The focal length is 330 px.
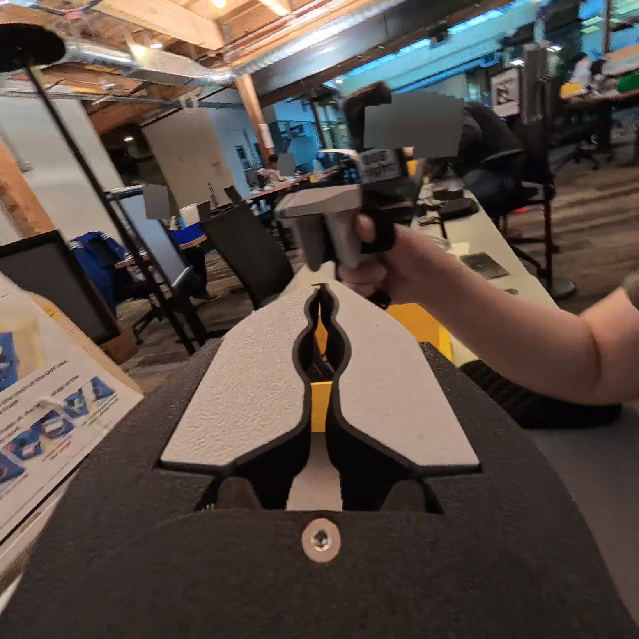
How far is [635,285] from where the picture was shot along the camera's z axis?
0.318 meters

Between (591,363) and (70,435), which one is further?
(70,435)

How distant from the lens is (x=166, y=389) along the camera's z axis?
0.080m

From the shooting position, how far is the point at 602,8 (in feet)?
14.413

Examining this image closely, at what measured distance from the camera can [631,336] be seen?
0.316 m

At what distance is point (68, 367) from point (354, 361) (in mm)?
458

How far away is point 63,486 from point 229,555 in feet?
1.401

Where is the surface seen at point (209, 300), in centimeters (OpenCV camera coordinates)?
(-125.7, -22.7, 382.4)

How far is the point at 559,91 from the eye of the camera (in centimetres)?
168.0

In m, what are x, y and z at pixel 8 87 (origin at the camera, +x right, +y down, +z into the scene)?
(-3.675, -2.764, 3.893)

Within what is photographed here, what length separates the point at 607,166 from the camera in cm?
355.8

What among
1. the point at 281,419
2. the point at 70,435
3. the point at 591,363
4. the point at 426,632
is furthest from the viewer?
the point at 70,435

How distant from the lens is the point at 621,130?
14.584 feet

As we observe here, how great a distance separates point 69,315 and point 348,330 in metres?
1.021

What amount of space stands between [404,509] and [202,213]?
3.089 meters

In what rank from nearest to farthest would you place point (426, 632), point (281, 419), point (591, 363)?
point (426, 632) < point (281, 419) < point (591, 363)

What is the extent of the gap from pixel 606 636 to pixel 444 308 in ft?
0.954

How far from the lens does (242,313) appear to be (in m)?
3.115

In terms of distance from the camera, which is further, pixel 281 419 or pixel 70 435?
pixel 70 435

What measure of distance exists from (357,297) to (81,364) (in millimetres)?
449

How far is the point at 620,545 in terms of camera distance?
285 mm

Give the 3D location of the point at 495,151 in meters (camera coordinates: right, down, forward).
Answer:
(1.014, -0.974, 1.853)
